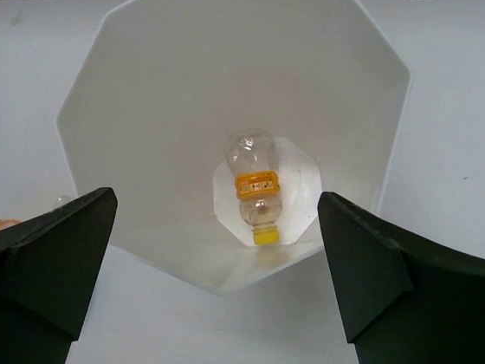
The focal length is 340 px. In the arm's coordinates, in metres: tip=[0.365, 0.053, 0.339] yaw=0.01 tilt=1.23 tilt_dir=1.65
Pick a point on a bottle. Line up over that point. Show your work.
Bottle: pixel (250, 153)
Spot straight below the gripper: (276, 251)
Offset right in the picture: about -0.034 m
Offset up in the picture: about 0.139 m
Picture right, in the arm's axes = (cos(yaw), sin(yaw)) = (cos(0.01), sin(0.01)) = (1.000, 0.010)
Picture up, in the arm's axes = (-sin(yaw), cos(yaw)) = (-0.010, 1.000)
Move = offset right * picture right + offset up * picture up = -0.034 * (1.000, 0.010) + 0.139 * (-0.010, 1.000) = (-0.035, 0.139) m
Target = tip + move = (0.365, 0.053) + (-0.035, 0.139) = (0.330, 0.192) m
Length of the move = sqrt((-0.035)^2 + 0.139^2) = 0.143 m
Already lined up (within 0.02 m)? 0.143 >= 0.02, so no
